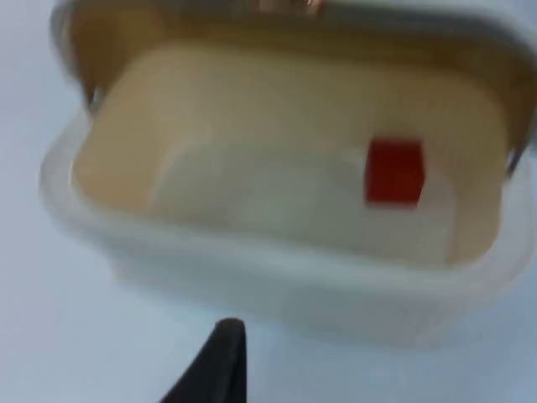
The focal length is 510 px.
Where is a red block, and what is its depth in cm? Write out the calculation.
Pixel: (394, 180)
Edges: (392, 203), (398, 140)
Size in the image = √((398 - 392)² + (203 - 140)²) = 63 px
True size ≈ 6.4 cm
Distance = focal length × true size / size in the image = 510 × 6.4 / 63 = 51.8 cm
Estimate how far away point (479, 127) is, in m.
0.43
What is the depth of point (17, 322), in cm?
44.2
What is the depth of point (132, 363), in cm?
42.5
